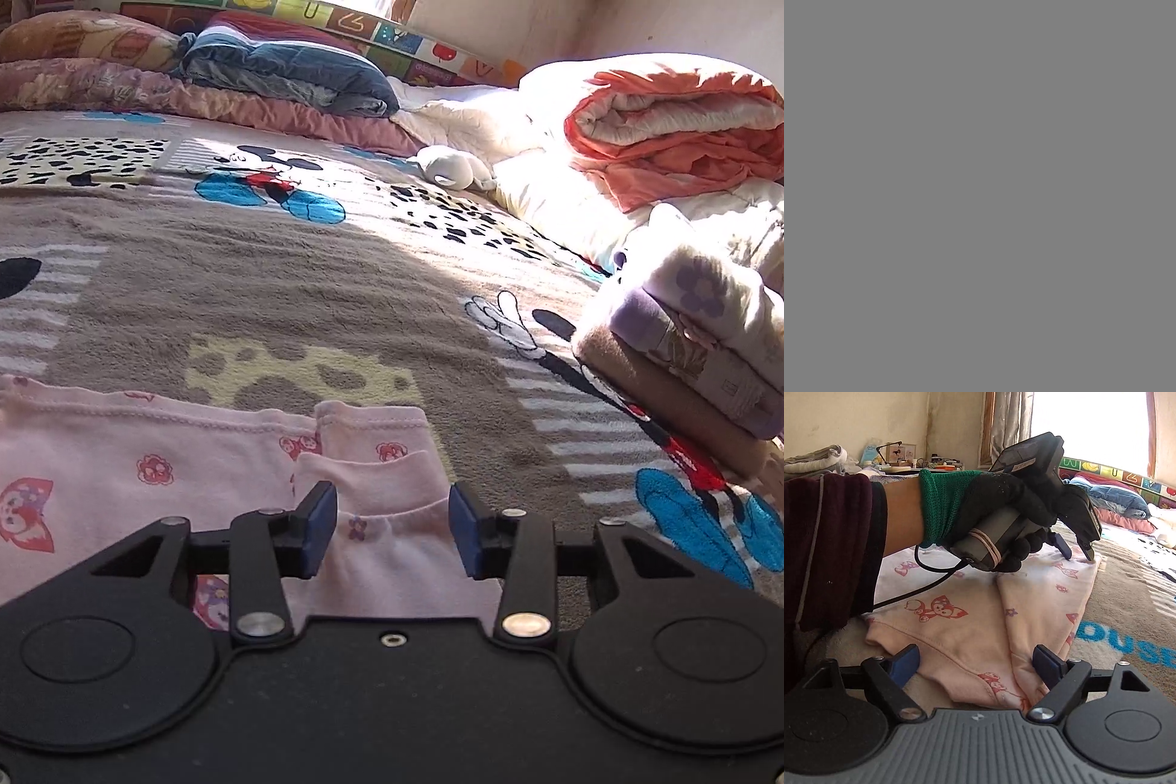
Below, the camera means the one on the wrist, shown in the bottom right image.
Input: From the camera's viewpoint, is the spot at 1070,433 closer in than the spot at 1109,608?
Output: no
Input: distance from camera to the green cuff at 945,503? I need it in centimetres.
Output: 16.7 cm
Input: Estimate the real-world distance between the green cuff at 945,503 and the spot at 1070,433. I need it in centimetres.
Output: 186.3 cm
